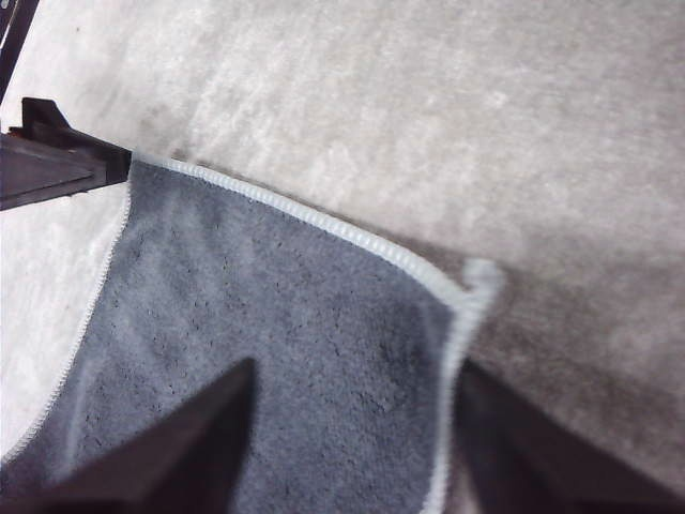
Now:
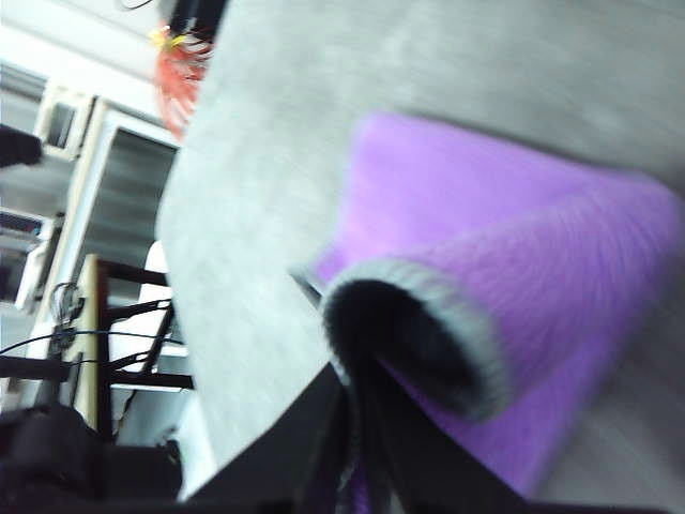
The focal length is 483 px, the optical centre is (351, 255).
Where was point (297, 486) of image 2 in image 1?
on the gripper
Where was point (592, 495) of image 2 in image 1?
out of view
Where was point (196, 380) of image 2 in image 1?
out of view
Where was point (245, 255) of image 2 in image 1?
out of view
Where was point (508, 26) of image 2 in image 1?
[150, 271]
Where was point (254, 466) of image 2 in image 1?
on the gripper
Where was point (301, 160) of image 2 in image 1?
[27, 333]
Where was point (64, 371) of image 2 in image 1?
out of view
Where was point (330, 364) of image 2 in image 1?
on the gripper
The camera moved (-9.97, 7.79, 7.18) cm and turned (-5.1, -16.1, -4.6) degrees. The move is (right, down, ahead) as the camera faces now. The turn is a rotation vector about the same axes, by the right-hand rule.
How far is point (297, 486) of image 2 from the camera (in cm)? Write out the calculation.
In image 1: it moves with the camera, so can't triangulate
Depth by eye ~ 6.9 cm
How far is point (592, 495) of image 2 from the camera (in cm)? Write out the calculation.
In image 1: out of view, so can't triangulate
Depth by eye ~ 14.0 cm
